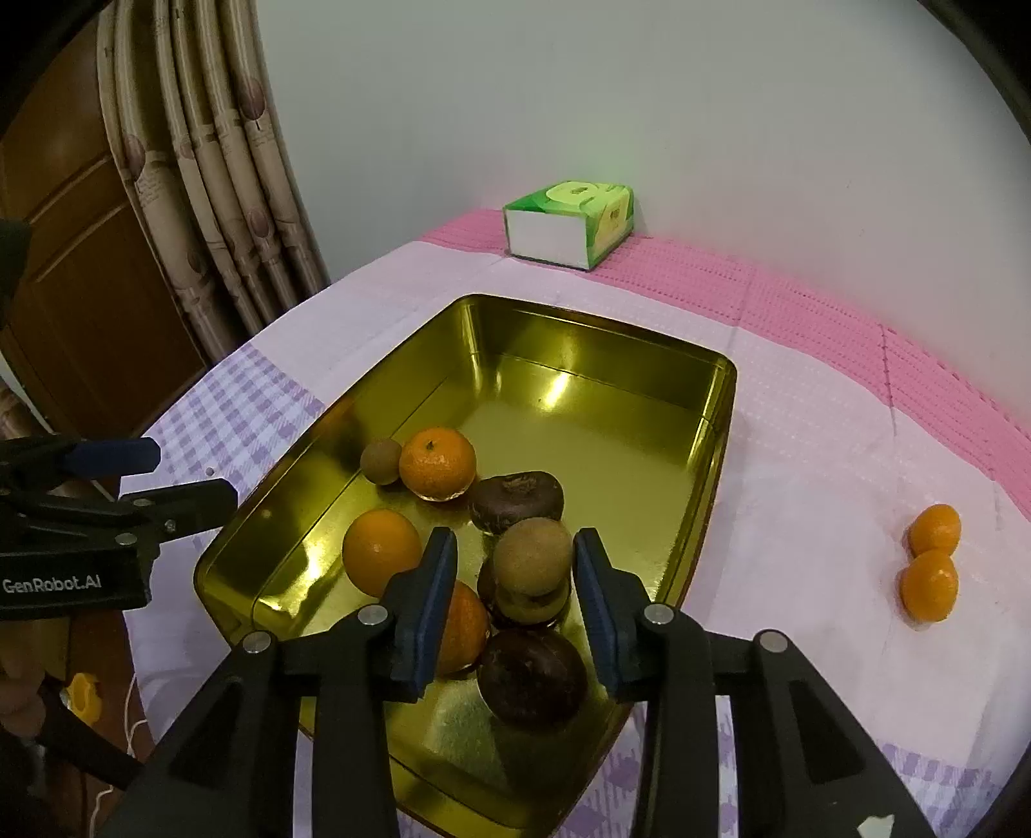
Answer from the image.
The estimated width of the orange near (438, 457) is 3.7 cm.
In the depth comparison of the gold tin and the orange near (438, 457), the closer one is the orange.
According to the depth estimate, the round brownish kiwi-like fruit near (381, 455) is 19.8 cm from the camera.
